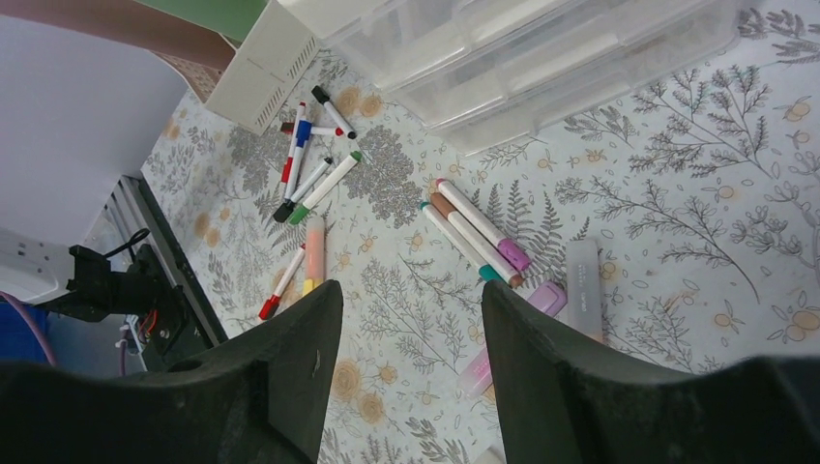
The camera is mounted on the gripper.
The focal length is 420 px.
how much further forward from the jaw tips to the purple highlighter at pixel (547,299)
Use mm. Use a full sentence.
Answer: In the gripper's forward direction, the gap from the tips to the purple highlighter at pixel (547,299) measures 92 mm.
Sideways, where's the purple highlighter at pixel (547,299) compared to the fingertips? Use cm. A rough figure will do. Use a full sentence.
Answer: Measured left/right from the fingertips, the purple highlighter at pixel (547,299) sits 11 cm right.
